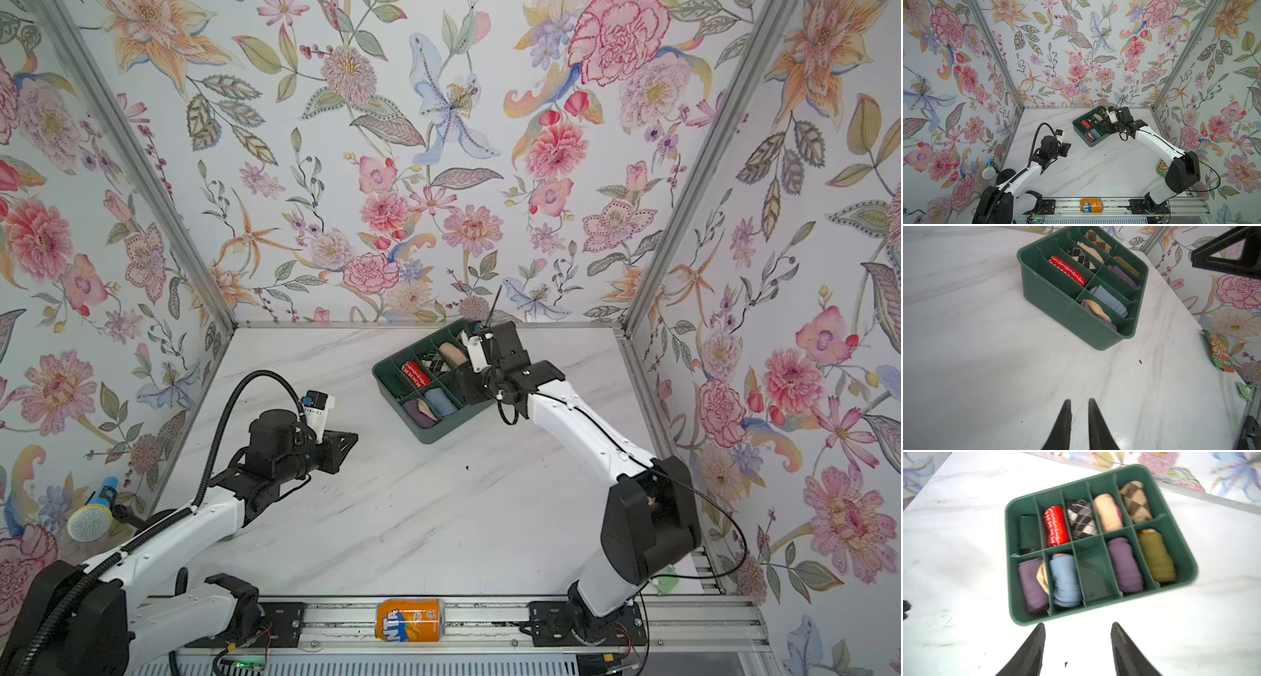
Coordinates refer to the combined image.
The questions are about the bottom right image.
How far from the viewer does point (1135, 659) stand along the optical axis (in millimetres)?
60

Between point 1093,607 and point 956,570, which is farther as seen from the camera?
point 956,570

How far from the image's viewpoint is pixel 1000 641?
0.272 m

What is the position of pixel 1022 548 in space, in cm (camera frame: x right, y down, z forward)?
(-11.6, -1.9, 26.2)

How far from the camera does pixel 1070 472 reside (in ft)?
1.261

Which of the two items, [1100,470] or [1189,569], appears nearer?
[1189,569]

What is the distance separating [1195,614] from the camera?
0.247 m

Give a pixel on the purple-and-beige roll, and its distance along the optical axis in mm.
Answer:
(1032, 585), 240 mm

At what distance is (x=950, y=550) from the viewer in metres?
0.353

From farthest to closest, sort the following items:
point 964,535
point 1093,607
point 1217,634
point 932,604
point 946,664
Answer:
point 964,535 → point 932,604 → point 946,664 → point 1217,634 → point 1093,607

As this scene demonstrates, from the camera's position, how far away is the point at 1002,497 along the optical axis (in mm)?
386

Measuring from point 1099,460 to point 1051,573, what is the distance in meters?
0.369

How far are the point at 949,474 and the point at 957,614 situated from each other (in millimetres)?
462

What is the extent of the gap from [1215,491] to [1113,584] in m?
0.376

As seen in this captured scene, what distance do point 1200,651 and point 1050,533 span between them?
14.14 inches

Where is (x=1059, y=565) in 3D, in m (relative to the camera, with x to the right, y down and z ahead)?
(-0.036, 0.013, 0.239)

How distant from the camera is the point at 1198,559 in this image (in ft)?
0.900

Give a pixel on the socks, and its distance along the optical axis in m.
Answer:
(1065, 579), 0.231 m

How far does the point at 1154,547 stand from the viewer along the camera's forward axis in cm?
22.6
